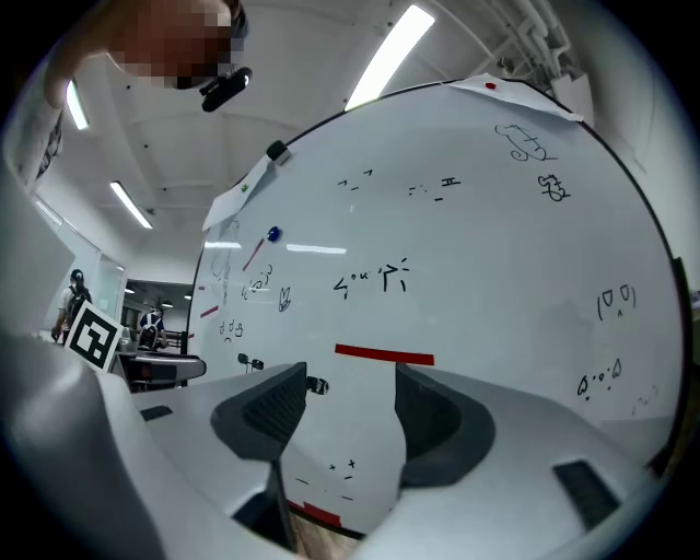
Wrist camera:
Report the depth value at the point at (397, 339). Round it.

The image puts the point at (397, 339) at a depth of 6 inches.

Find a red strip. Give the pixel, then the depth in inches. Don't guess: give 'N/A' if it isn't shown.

(383, 356), 6 inches

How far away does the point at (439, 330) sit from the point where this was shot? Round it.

From the lens, the point at (439, 330) is about 6 inches away.

